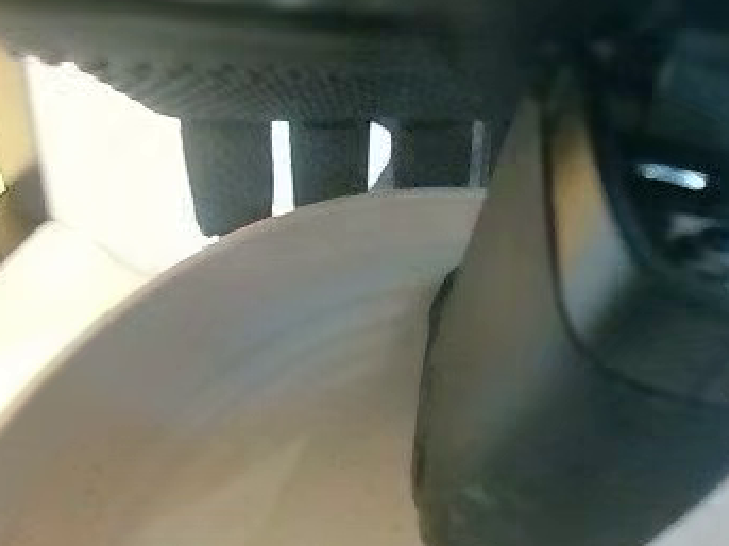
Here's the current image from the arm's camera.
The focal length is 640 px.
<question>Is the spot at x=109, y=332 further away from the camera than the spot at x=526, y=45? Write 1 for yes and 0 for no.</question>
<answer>1</answer>
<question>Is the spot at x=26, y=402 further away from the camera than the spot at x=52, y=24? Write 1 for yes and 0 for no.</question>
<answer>1</answer>
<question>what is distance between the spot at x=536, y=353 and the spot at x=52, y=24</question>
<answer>5.5 centimetres</answer>
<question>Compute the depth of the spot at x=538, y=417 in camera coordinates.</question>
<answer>6.6 centimetres</answer>
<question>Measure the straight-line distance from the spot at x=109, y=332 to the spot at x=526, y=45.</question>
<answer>6.4 centimetres</answer>
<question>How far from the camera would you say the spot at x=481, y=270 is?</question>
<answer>6.9 centimetres</answer>
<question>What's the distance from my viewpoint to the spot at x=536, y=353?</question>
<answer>6.2 centimetres</answer>
